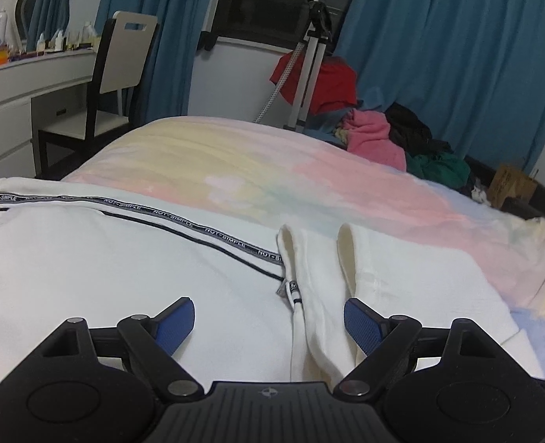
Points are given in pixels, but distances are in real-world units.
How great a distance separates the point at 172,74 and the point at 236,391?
1.903m

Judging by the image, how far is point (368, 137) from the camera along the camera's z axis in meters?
1.374

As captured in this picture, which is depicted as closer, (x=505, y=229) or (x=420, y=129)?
(x=505, y=229)

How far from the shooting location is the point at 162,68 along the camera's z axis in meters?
1.554

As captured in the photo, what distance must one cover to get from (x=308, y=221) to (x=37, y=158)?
1582 millimetres

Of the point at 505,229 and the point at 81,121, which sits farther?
the point at 81,121

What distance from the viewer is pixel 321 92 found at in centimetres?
129.1

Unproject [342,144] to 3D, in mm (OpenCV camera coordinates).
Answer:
(347, -381, 1402)

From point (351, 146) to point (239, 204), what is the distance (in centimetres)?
111.3

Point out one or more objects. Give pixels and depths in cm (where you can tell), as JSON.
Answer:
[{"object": "white trousers", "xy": [118, 265]}, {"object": "pastel bedspread", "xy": [267, 170], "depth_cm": 48.4}]

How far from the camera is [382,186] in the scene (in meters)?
0.575

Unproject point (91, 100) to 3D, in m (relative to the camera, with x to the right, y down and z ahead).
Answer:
(-0.750, -0.515, 0.987)

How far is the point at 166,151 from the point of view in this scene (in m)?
0.453

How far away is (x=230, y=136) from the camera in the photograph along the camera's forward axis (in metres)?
0.546

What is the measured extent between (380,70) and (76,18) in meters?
1.892

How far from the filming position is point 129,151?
43.4 centimetres

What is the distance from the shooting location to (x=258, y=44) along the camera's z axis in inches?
60.72

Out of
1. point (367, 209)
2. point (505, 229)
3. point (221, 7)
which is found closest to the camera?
point (367, 209)
